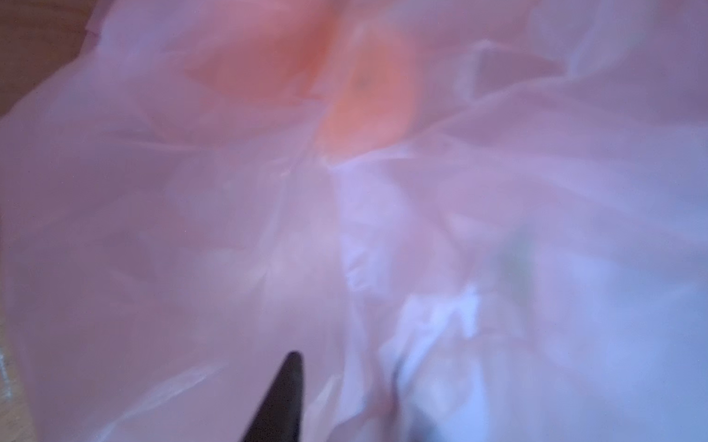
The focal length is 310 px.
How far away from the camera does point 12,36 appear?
11.4cm

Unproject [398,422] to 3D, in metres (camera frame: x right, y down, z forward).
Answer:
(0.009, 0.041, 0.073)

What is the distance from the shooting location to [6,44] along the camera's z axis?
0.372 ft

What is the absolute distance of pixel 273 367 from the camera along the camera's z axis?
0.170 m

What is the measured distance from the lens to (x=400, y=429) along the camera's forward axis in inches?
2.80

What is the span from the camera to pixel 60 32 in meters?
0.121

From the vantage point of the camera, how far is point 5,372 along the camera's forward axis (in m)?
0.131

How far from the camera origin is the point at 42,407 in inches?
5.47

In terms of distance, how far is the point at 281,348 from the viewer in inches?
6.78

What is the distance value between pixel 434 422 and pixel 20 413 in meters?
0.196

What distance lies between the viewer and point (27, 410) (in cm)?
13.7

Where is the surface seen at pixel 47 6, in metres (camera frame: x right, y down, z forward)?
(-0.130, -0.085, 0.118)

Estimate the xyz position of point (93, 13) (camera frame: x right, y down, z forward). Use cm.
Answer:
(-11.7, -8.7, 12.6)
